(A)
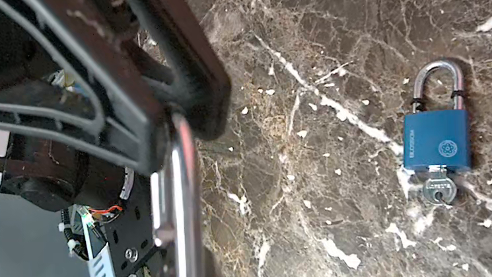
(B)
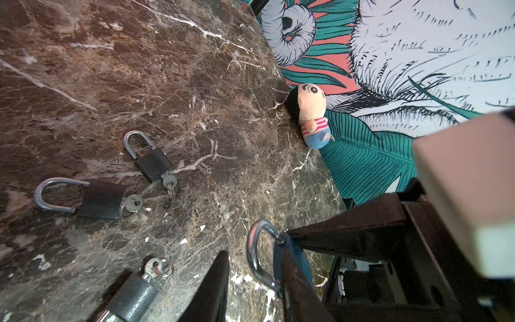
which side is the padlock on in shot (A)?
right
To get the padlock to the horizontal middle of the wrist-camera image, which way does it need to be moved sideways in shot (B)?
right
